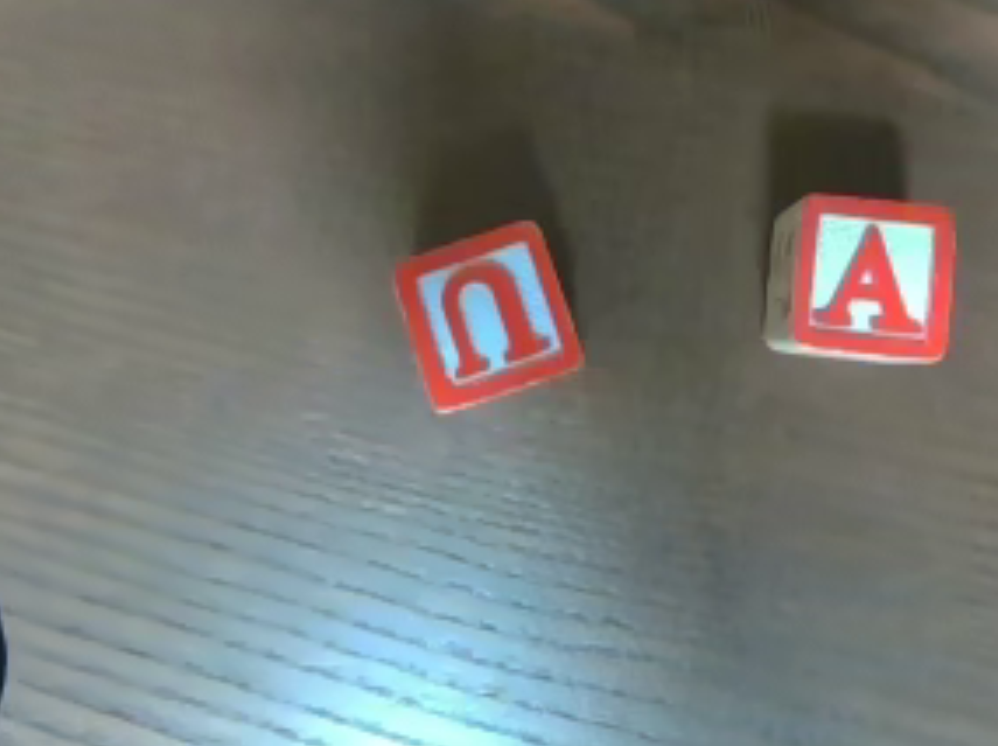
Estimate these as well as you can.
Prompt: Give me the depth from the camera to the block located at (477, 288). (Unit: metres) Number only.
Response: 0.218

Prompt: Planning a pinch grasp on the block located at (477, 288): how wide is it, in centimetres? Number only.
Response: 3.1

